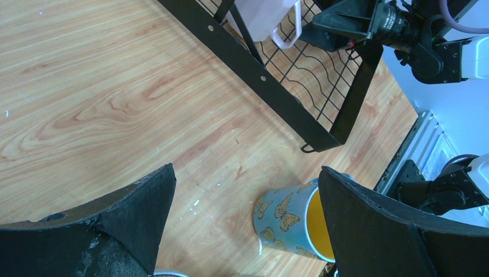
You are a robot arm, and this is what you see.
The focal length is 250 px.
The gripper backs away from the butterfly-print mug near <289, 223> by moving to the left.
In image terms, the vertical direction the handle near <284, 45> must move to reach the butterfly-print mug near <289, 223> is down.
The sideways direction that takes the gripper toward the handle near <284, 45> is right.
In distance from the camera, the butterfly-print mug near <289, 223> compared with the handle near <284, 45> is closer.
